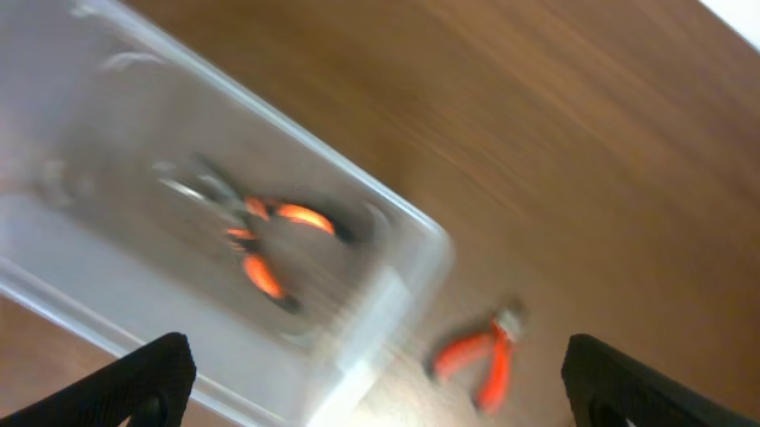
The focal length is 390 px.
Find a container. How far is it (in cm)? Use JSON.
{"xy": [120, 266], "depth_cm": 33.9}
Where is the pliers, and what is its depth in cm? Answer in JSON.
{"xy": [239, 209], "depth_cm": 33.8}
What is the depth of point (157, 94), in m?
0.32
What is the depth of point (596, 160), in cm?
35.0
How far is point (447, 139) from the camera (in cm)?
34.1
